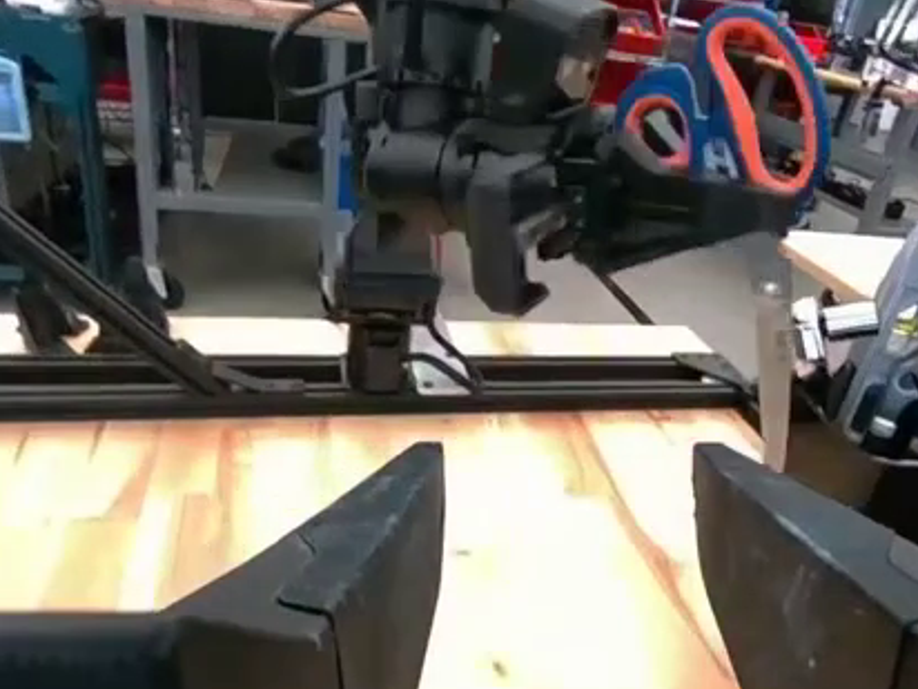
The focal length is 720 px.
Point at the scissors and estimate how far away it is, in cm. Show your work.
Location: (718, 152)
Edge pixels: (709, 177), (759, 8)
Size in the image = sqrt((759 - 709)**2 + (177 - 8)**2) = 176 px
Actual size ~ 6.5 cm
Depth = focal length * actual size / size in the image = 720 * 6.5 / 176 = 26.6 cm
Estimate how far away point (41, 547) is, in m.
0.455
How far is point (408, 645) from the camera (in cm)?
8.6
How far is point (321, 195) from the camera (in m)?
2.580
